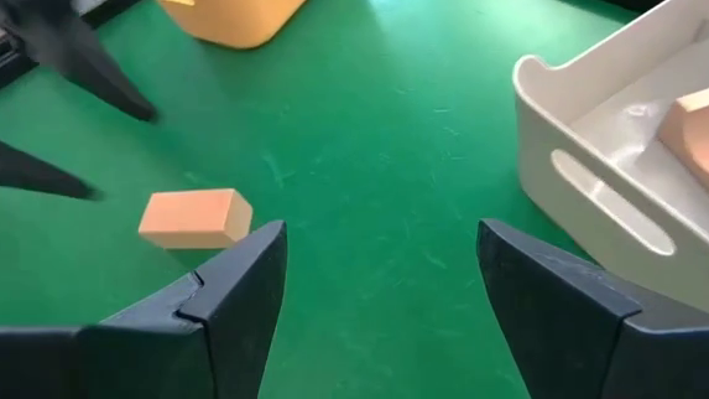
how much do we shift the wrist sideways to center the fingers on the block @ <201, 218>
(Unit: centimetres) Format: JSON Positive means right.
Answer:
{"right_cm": -10.3}
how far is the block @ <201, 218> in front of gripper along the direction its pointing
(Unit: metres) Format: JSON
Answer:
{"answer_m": 0.120}
